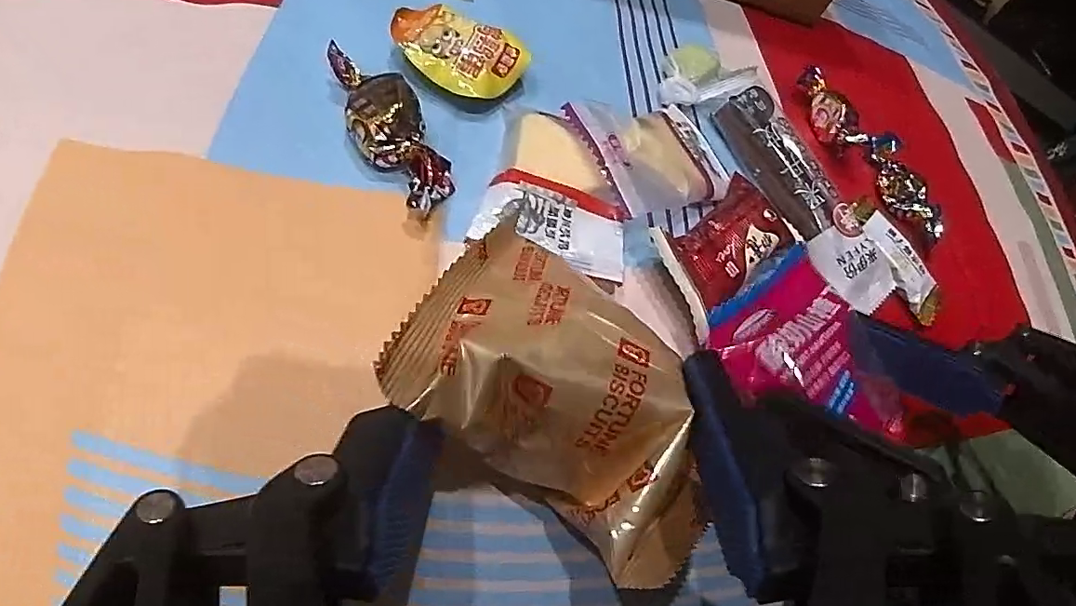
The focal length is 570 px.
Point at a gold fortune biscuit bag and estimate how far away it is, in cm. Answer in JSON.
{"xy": [544, 375], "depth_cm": 9.7}
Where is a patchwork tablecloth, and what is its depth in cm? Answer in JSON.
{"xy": [108, 283], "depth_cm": 11.0}
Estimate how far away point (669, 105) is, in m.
0.215
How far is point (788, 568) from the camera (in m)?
0.060
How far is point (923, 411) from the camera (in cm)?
17.2
